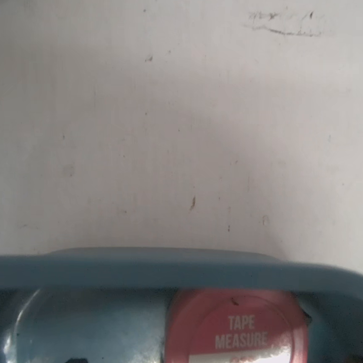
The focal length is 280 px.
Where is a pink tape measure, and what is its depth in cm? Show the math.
Location: (237, 350)
Opposite edges: (164, 354), (307, 357)
Span in the image = √((307 - 164)² + (357 - 354)²) = 143 px
Actual span ≈ 5.3 cm
Distance from the camera = focal length × actual span / span in the image = 280 × 5.3 / 143 = 10.4 cm
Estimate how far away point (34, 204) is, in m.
0.123
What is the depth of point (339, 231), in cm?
14.3
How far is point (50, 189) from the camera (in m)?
0.124
